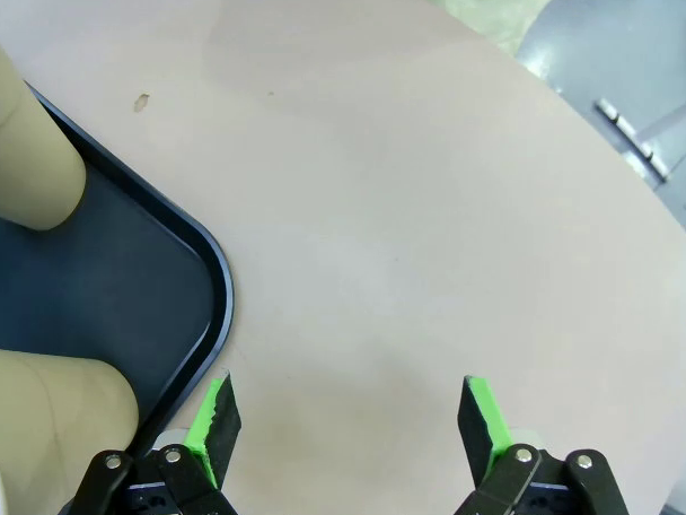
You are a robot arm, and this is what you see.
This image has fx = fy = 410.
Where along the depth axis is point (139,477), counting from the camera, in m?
0.085 meters
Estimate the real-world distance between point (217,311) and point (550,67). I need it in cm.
175.9 centimeters
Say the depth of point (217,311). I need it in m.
0.236 meters
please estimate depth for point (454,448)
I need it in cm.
24.3 centimeters
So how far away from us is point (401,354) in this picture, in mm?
251 millimeters
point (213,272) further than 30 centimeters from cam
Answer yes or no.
no
